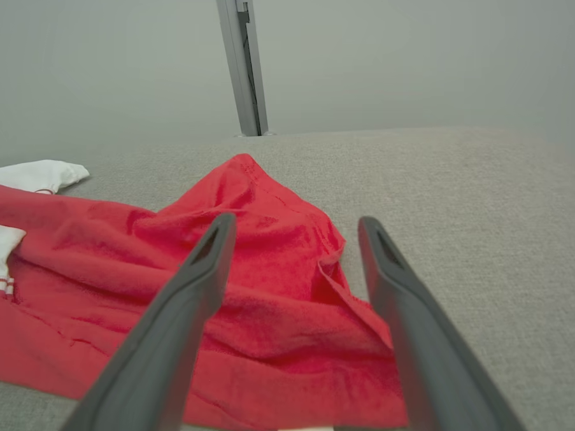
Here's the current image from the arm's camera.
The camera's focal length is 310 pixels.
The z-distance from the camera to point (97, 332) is 6.9 inches.
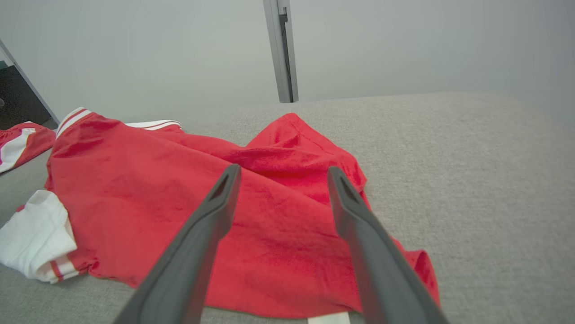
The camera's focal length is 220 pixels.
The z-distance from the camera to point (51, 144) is 15.4 inches.
